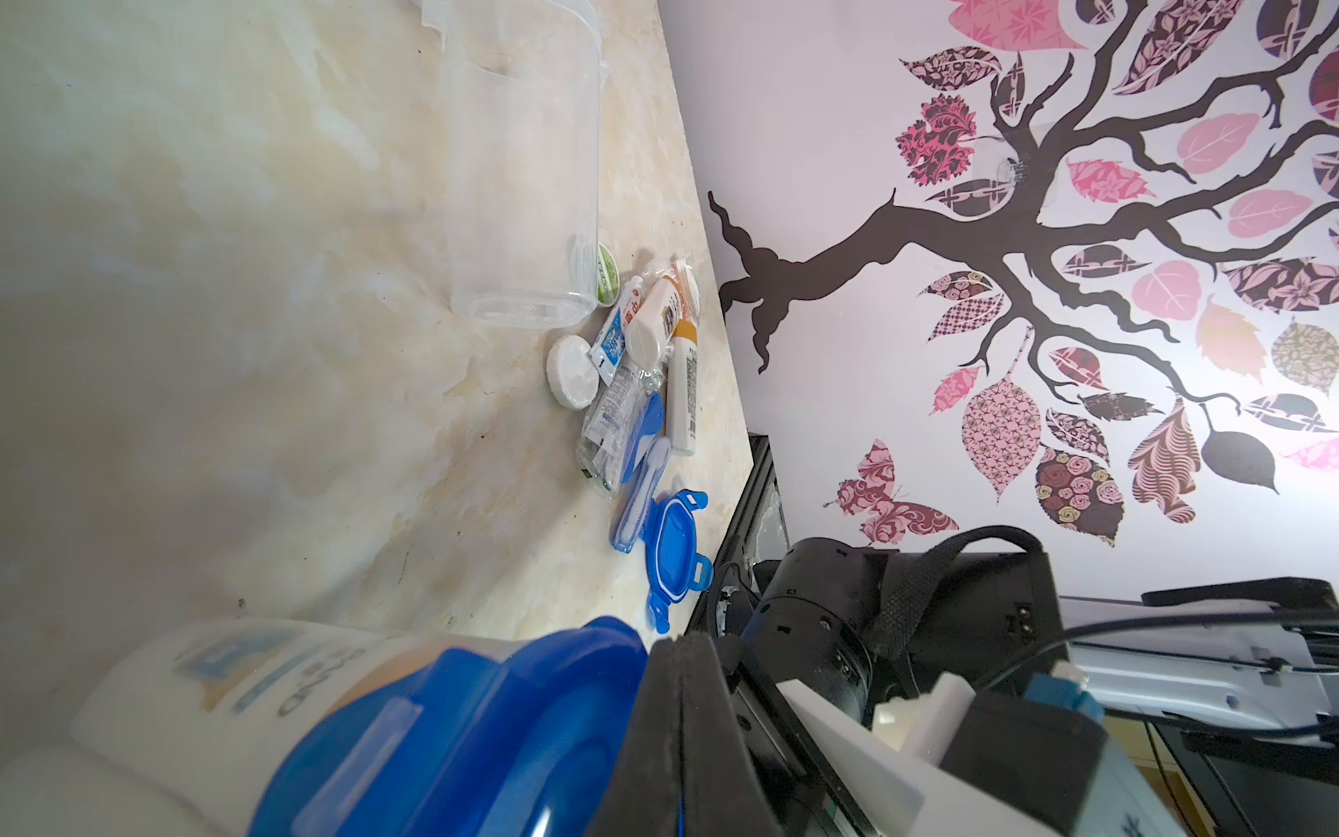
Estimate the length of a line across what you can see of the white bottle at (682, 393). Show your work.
Physical size ≈ 12.5 cm
Edges: (680, 451), (685, 317)
Apparent size = sqrt((685 - 680)^2 + (451 - 317)^2) = 134 px
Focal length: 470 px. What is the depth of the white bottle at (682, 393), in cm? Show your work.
Distance from the camera = focal length * physical size / apparent size = 470 * 12.5 / 134 = 43.8 cm
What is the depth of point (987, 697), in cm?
11.9
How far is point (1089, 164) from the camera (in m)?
0.508
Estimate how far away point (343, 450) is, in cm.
18.4
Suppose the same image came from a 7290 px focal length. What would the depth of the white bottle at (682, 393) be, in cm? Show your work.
Distance from the camera = focal length * physical size / apparent size = 7290 * 12.5 / 134 = 680.0 cm
